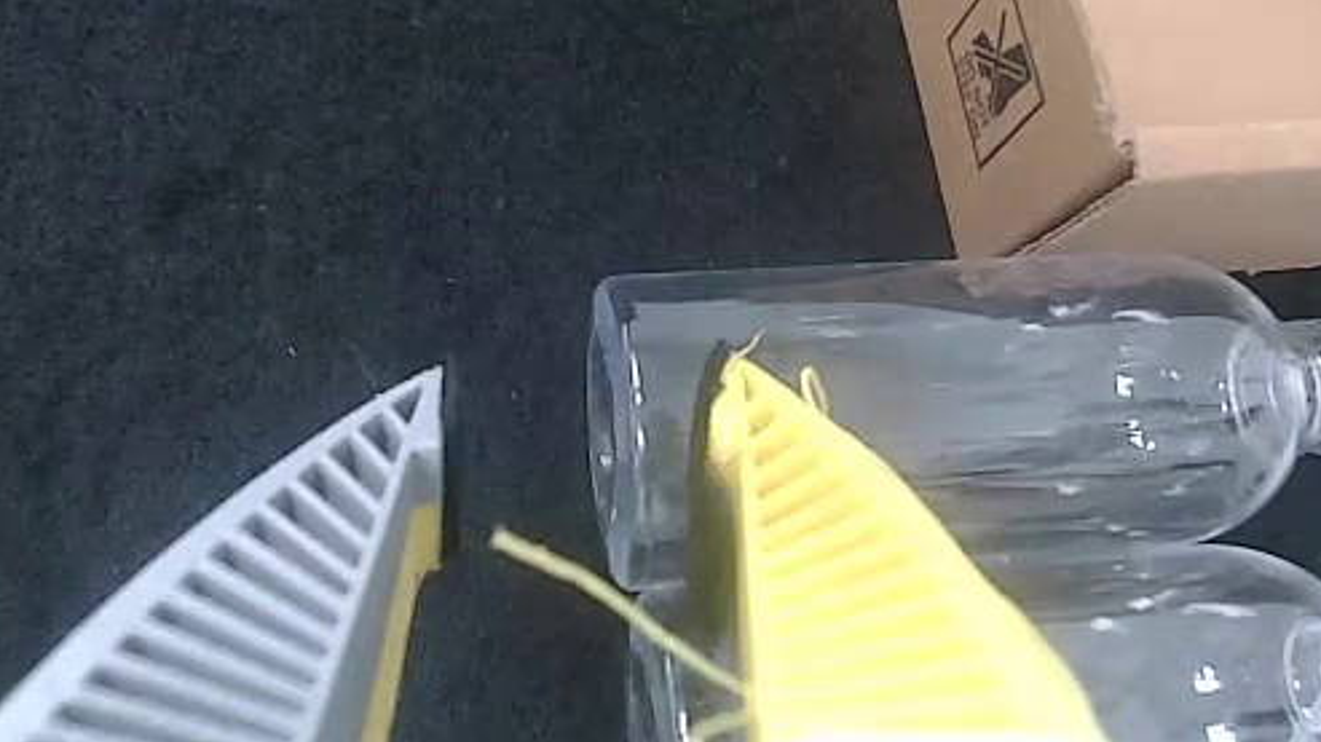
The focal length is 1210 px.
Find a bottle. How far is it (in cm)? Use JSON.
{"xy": [1067, 400], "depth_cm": 16.0}
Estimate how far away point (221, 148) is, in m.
0.21
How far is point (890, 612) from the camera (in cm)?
9.7
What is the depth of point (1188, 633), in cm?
15.6
